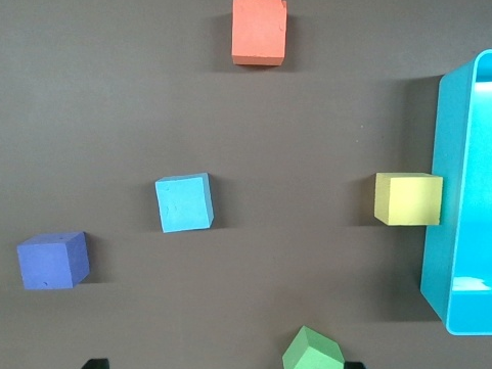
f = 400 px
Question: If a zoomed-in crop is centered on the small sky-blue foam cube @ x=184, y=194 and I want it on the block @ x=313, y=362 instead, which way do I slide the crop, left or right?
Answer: right

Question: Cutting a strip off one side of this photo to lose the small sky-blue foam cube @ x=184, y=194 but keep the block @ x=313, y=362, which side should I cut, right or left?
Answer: left

